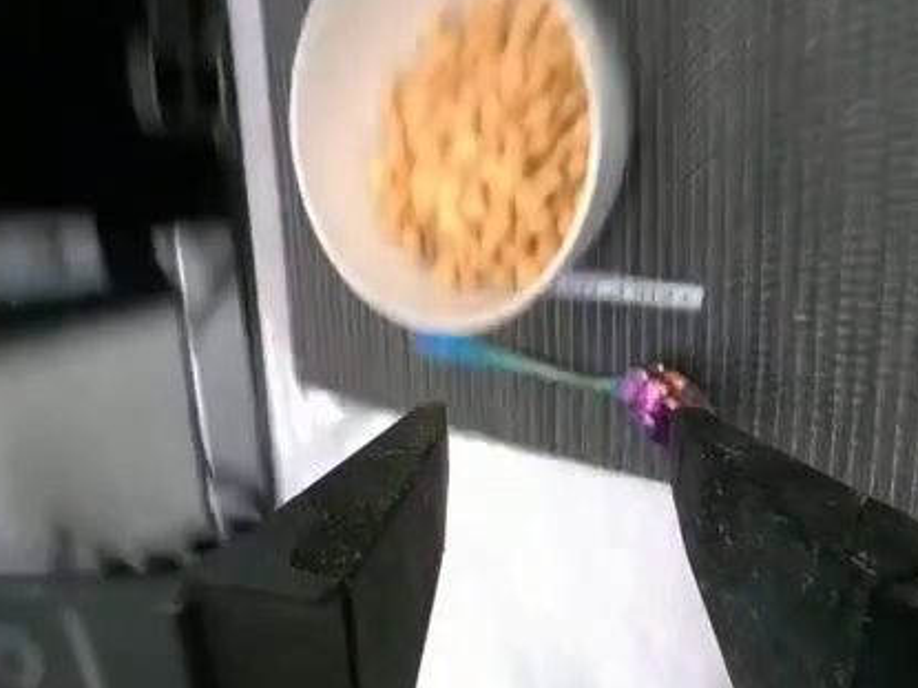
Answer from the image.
**For the bowl at pixel x=452, y=133 to end up at the spoon at pixel x=649, y=392, does it shift right or left?**
Right

**Would going 20 in forward take the gripper's fingertips beyond the spoon at pixel x=649, y=392? (yes/no)**
Yes

**From the bowl at pixel x=452, y=133, is the spoon at pixel x=649, y=392 down or up in the frame?**
Down

